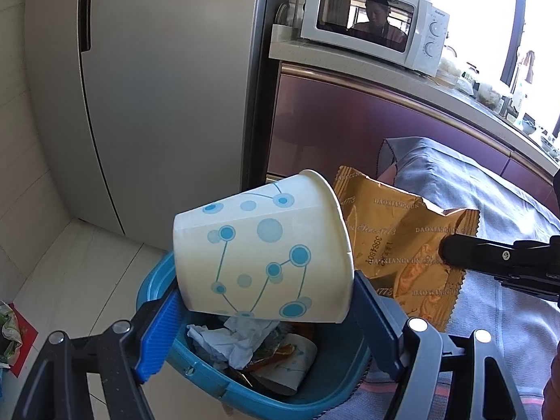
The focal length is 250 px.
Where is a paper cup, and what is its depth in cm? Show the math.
Pixel: (269, 252)
Endpoints: (173, 246), (350, 246)
Size in pixels = 350 - 173 = 177 px
Real size ~ 7.5 cm
Depth = focal length * real size / size in pixels = 250 * 7.5 / 177 = 10.6 cm
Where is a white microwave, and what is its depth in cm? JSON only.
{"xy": [392, 24], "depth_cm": 51.6}
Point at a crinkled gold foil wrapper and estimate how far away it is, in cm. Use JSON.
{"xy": [397, 230], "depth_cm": 15.2}
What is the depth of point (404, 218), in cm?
15.2
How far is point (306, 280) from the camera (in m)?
0.099
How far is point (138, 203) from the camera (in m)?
0.801
